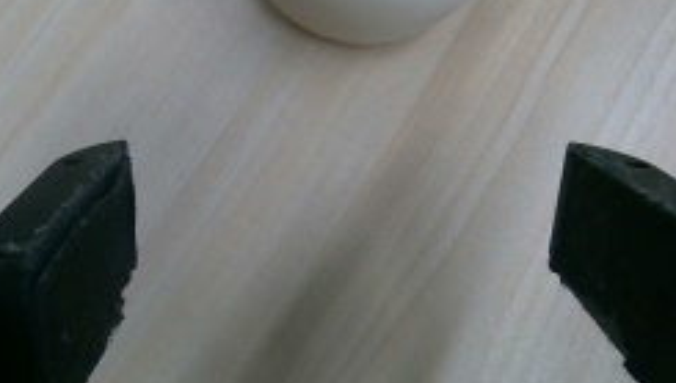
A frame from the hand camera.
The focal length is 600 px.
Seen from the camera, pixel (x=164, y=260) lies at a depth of 14.8 centimeters.
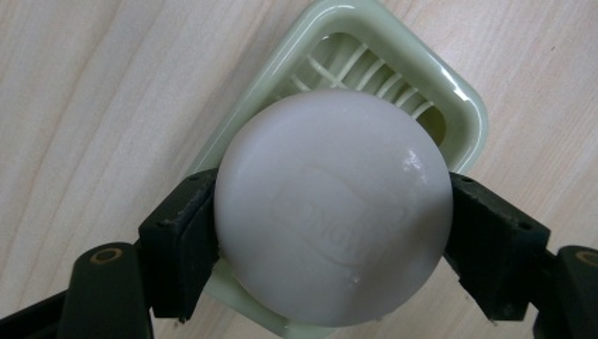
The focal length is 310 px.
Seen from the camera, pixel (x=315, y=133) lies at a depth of 7.4 centimeters.
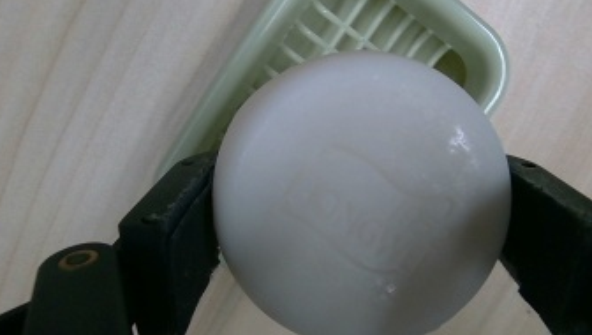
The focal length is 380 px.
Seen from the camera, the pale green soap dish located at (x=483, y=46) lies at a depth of 13.0 centimeters.
